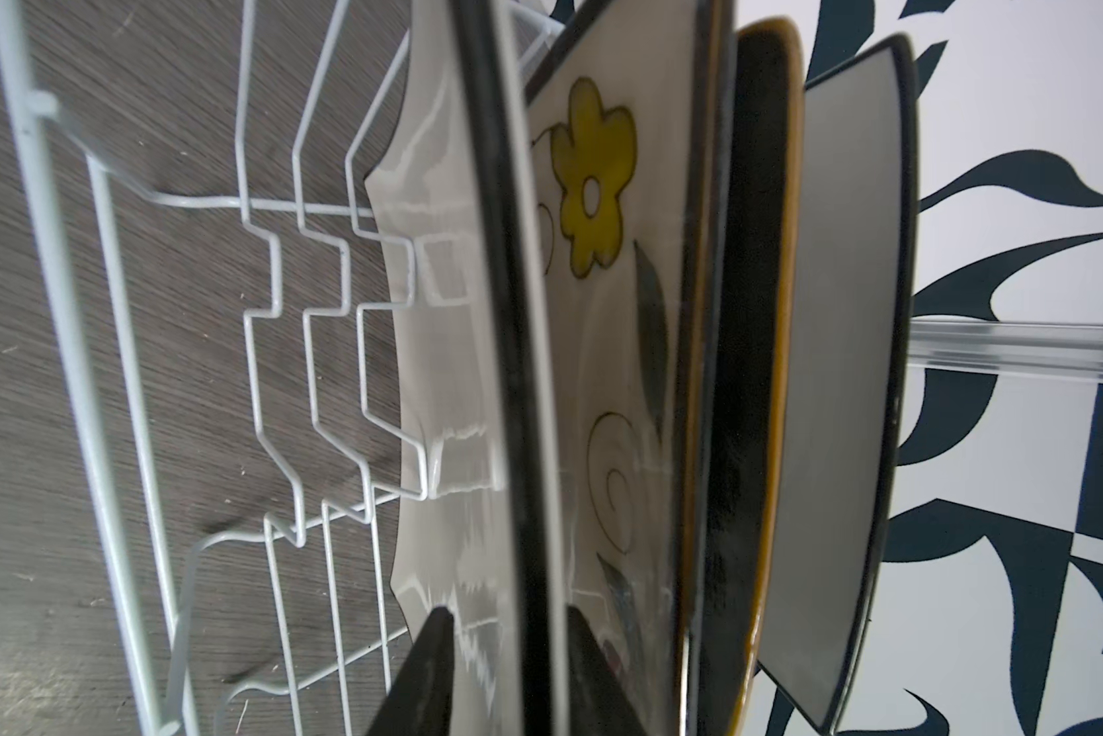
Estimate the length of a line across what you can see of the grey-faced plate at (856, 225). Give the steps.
Physical size ≈ 20.9 cm
Opposite edges: (815, 727), (869, 49)
Size in pixels = √((869 − 815)² + (727 − 49)²) = 680 px
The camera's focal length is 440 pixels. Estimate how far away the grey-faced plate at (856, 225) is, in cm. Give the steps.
Distance = focal length × physical size ÷ size in pixels = 440 × 20.9 ÷ 680 = 13.5 cm
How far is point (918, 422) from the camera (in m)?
0.452
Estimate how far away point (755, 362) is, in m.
0.116
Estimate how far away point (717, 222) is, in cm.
7.2
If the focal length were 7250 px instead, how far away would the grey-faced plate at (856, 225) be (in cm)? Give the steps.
Distance = focal length × physical size ÷ size in pixels = 7250 × 20.9 ÷ 680 = 222.8 cm
